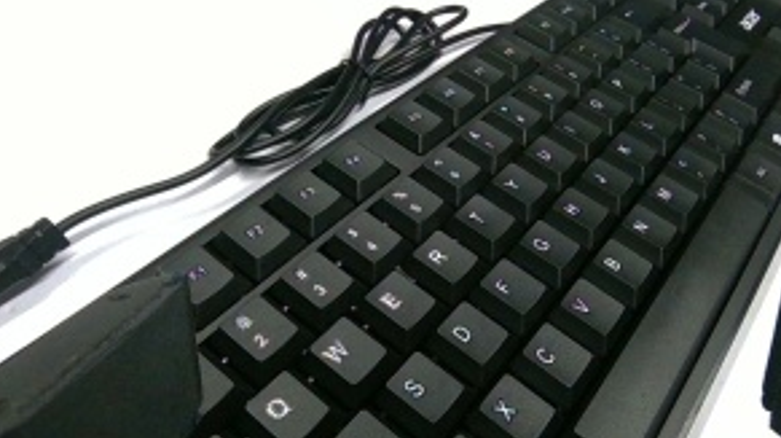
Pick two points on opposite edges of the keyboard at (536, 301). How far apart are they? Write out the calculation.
Actual size ≈ 13.0 cm
Endpoints: (277, 180), (710, 383)
Size in pixels = √((710 − 277)² + (383 − 180)²) = 478 px
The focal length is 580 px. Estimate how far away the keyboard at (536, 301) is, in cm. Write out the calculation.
Depth = focal length × actual size / size in pixels = 580 × 13.0 / 478 = 15.8 cm
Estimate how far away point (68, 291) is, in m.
0.160
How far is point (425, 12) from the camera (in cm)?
27.5
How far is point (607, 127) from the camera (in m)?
0.203
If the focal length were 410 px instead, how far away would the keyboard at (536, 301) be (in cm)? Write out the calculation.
Depth = focal length × actual size / size in pixels = 410 × 13.0 / 478 = 11.2 cm
